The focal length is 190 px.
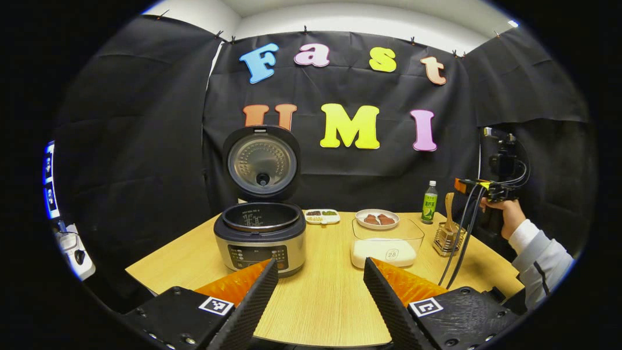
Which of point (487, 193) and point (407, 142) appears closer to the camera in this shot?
point (487, 193)

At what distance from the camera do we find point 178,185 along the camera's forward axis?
0.806 meters

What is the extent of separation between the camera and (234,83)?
94.9 centimetres

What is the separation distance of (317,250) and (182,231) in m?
0.800

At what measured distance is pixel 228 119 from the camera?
96.6cm

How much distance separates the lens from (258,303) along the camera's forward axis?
88 mm

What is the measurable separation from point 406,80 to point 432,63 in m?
0.307

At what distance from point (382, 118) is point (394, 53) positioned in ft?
1.863

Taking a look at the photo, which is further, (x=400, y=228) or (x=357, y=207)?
(x=357, y=207)

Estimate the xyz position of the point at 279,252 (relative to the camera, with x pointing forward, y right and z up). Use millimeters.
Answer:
(335, -66, -174)

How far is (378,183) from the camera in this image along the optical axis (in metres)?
1.006

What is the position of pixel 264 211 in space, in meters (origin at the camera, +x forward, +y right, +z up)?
(0.518, -0.137, -0.118)

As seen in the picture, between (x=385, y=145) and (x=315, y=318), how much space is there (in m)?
0.981

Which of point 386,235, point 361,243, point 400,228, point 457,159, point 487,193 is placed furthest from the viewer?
point 457,159

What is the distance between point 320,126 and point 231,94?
0.602 m

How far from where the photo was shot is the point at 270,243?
1.076 feet

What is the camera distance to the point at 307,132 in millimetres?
1004

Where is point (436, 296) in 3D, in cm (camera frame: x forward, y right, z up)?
(5.9, 6.4, -7.3)

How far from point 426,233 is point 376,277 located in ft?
2.095

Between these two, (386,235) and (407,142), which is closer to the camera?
(386,235)

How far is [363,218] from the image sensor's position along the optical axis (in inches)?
30.14

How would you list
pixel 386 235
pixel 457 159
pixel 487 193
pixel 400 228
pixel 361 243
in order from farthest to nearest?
pixel 457 159
pixel 400 228
pixel 386 235
pixel 361 243
pixel 487 193

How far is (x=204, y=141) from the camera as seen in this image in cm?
96.1
